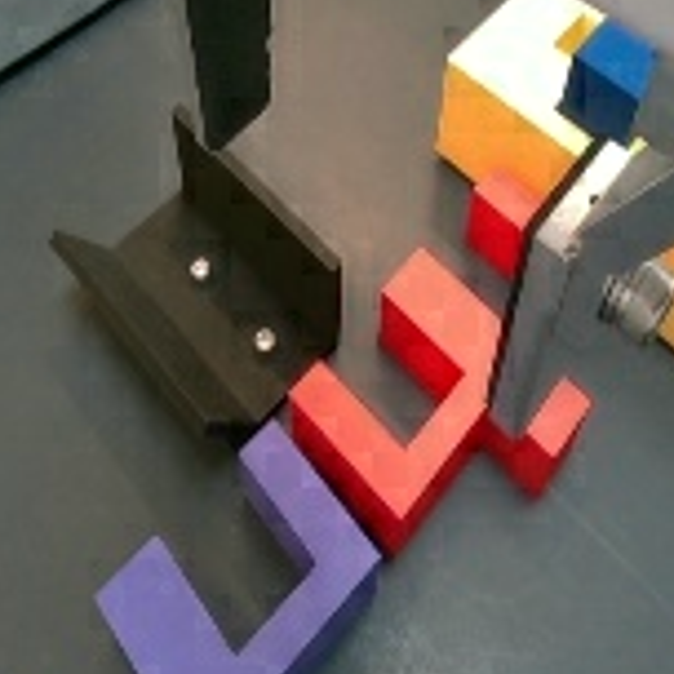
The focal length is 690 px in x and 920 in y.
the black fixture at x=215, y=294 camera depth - 36.4 cm.
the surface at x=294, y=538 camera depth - 28.8 cm.
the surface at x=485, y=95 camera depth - 37.5 cm.
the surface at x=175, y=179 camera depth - 41.4 cm.
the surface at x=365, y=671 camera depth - 28.4 cm.
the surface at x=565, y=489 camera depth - 32.5 cm.
